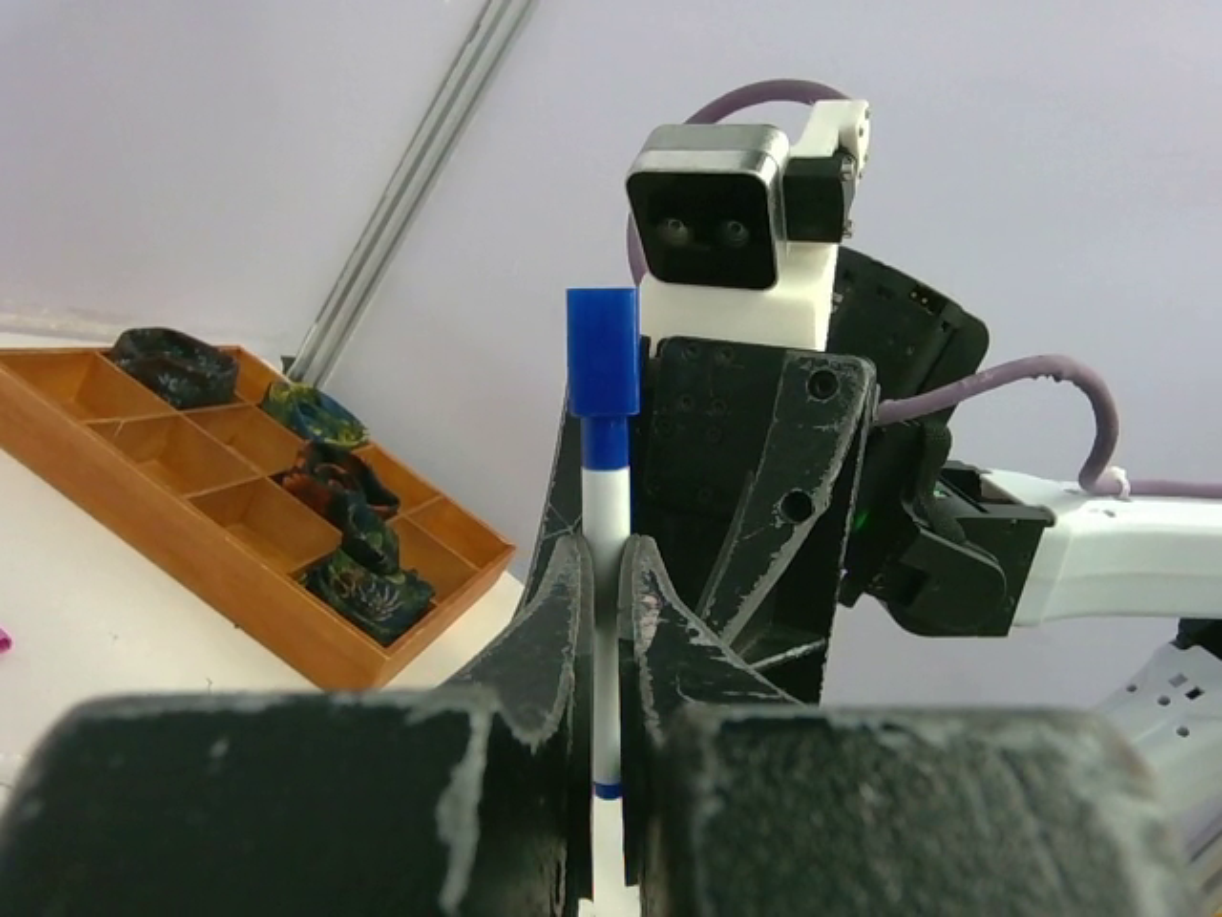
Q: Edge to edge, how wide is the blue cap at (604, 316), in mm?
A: 13 millimetres
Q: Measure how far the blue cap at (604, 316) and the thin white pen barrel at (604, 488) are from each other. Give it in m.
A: 0.03 metres
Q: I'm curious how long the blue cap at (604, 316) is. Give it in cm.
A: 2 centimetres
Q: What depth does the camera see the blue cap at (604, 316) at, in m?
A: 0.13 metres
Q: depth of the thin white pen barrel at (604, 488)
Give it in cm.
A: 14 centimetres
